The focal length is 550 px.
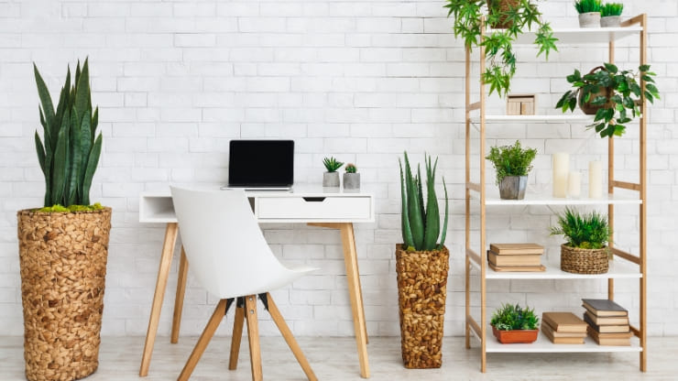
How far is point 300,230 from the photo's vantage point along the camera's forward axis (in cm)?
290

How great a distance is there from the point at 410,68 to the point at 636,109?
1082 millimetres

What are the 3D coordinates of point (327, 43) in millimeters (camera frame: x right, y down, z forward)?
(-60, -771, 2861)

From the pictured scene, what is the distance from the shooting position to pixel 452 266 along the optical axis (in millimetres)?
2893

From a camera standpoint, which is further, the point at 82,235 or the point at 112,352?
the point at 112,352

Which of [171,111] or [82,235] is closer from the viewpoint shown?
[82,235]

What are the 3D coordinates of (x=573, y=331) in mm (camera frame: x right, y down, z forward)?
(1038, 623, 2418)

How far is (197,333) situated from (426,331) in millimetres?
1251

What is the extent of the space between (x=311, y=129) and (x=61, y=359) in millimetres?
1556

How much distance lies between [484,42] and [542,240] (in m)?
1.15

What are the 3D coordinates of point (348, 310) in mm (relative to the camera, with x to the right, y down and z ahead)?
(51, 641, 2902)

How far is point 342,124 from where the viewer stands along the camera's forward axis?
288 centimetres

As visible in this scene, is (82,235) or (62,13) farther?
(62,13)

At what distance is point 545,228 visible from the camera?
288cm

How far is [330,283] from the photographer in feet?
9.52

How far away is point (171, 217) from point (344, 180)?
0.80 metres

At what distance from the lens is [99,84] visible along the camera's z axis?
9.39 ft

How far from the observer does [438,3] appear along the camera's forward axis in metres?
2.84

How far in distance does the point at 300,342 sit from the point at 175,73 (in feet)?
5.06

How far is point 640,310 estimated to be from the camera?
7.88ft

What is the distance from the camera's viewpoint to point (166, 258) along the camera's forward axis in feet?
7.91
